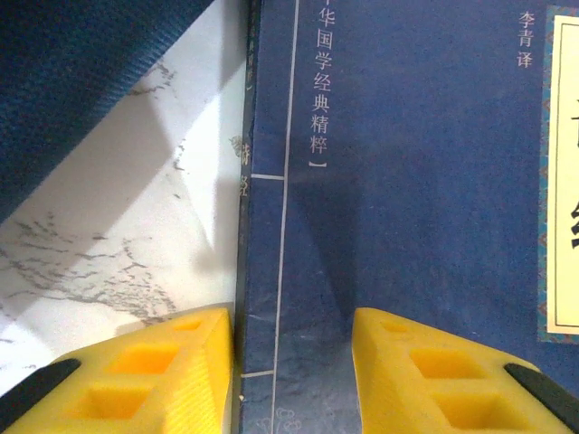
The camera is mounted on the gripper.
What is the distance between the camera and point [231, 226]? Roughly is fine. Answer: around 92 mm
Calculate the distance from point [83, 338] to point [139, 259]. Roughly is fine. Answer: around 21 mm
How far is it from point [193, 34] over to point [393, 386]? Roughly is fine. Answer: around 87 mm
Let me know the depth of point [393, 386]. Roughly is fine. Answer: around 61 mm
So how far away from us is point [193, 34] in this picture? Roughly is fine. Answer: around 84 mm
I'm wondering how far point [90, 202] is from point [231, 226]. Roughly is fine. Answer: around 33 mm
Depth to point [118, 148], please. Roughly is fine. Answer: around 79 mm
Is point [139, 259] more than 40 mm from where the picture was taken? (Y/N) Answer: Y
